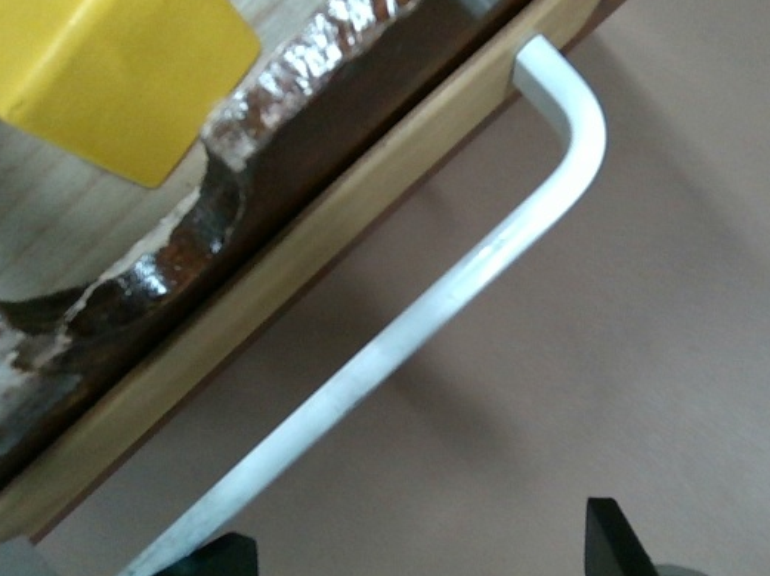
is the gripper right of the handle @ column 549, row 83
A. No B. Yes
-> A. No
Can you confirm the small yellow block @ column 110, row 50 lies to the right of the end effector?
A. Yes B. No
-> B. No
